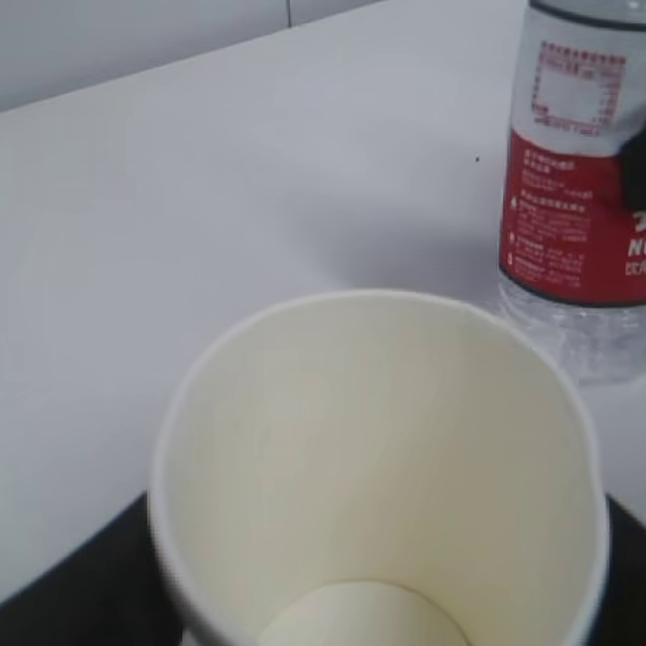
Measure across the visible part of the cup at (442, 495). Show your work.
Real size ≈ 6.6 cm
Endpoints: (149, 495), (602, 495)
Size in the image = 602 − 149 = 453 px
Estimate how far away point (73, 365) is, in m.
0.244
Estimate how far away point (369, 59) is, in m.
0.470
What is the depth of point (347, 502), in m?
0.148
